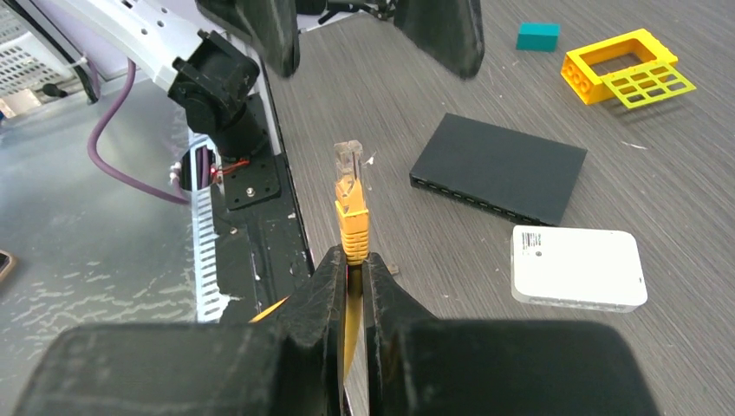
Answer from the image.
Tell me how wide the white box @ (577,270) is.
72 mm.
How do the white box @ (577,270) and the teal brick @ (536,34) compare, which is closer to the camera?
The white box.
